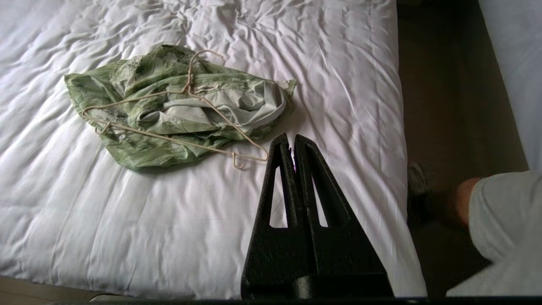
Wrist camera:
**Question:** does the shirt @ (x=169, y=110) sit further than 0.37 metres away from the lens
(Y/N)
**Answer:** Y

**Question:** Work out which of point (x=358, y=84) and point (x=192, y=195) is closer to the camera.
**Answer:** Of point (x=192, y=195) and point (x=358, y=84), the one nearer the lens is point (x=192, y=195).

**Question:** Find the real distance, not the image one, between point (x=358, y=84) and the shirt @ (x=169, y=110).
**Answer:** The segment joining point (x=358, y=84) and the shirt @ (x=169, y=110) has a length of 0.447 metres.

**Question:** How much distance separates the camera from point (x=441, y=86)?
**Answer:** Point (x=441, y=86) appears at a camera distance of 1.480 metres.

**Question:** Can you measure point (x=16, y=176) to point (x=50, y=28)?
**Answer:** A straight line from point (x=16, y=176) to point (x=50, y=28) would be 0.439 metres long.

**Question:** Is the camera closer to point (x=16, y=176) than to point (x=50, y=28)? (Y/N)
**Answer:** Y

**Question:** Camera distance of point (x=19, y=253)?
**Answer:** The distance between the lens and point (x=19, y=253) is 0.473 metres.

